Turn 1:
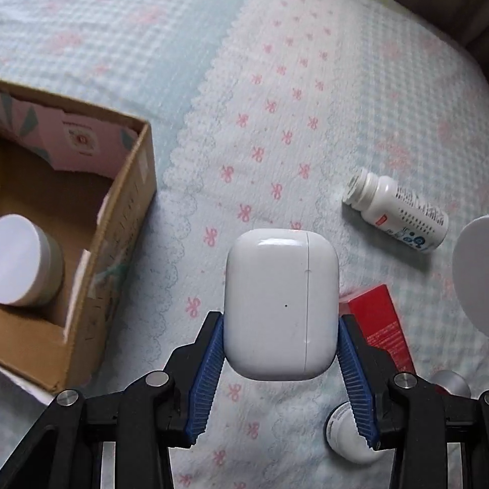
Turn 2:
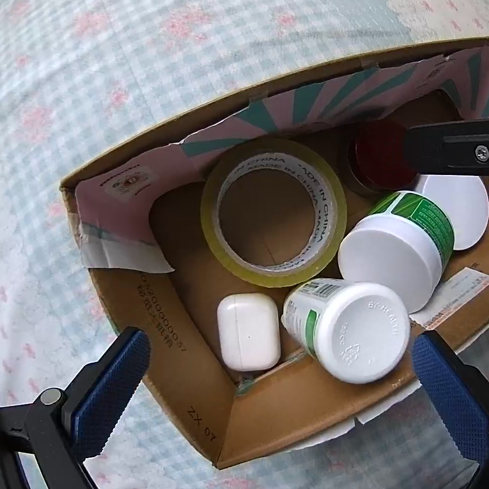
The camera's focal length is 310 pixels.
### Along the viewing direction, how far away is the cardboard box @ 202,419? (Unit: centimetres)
14.9cm

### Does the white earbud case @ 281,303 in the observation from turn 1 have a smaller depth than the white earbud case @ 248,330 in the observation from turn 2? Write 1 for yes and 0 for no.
1

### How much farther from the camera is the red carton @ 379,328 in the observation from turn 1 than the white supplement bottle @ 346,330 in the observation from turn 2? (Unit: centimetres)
11.0cm

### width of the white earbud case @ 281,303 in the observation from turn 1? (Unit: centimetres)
4.1cm

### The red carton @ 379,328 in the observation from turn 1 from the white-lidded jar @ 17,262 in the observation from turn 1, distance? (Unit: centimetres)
29.1cm

